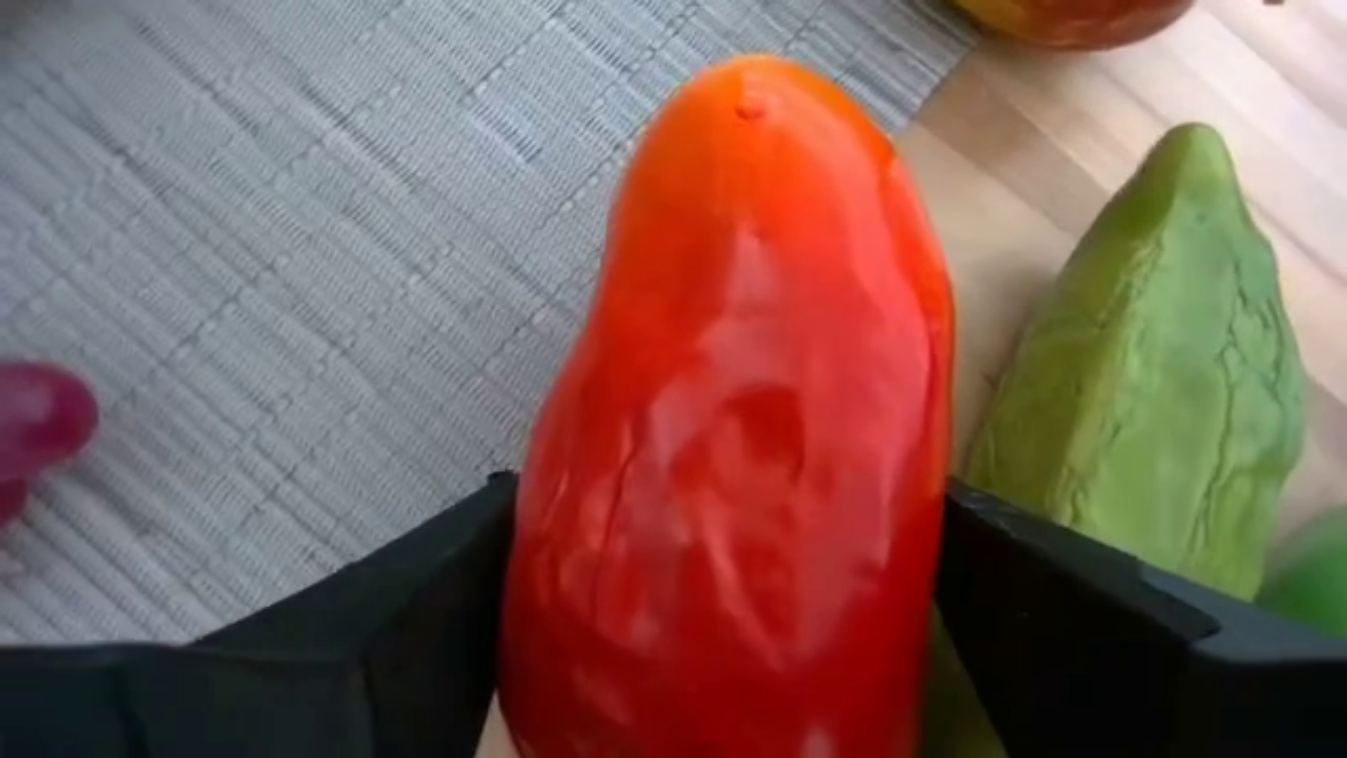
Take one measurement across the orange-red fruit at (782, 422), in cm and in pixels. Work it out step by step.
Real size ≈ 5.1 cm
Endpoints: (547, 395), (950, 442)
Size in the image = √((950 - 547)² + (442 - 395)²) = 406 px
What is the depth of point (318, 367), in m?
0.124
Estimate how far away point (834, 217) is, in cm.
8.1
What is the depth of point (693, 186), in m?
0.083
